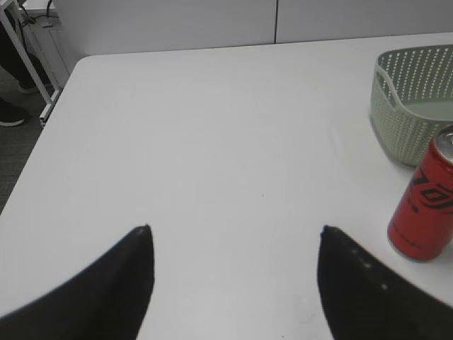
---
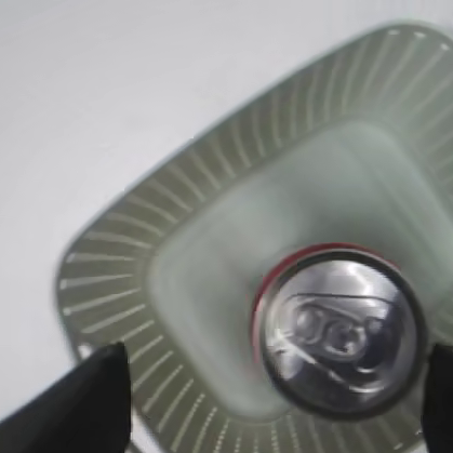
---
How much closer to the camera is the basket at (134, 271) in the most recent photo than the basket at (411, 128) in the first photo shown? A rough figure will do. 11 centimeters
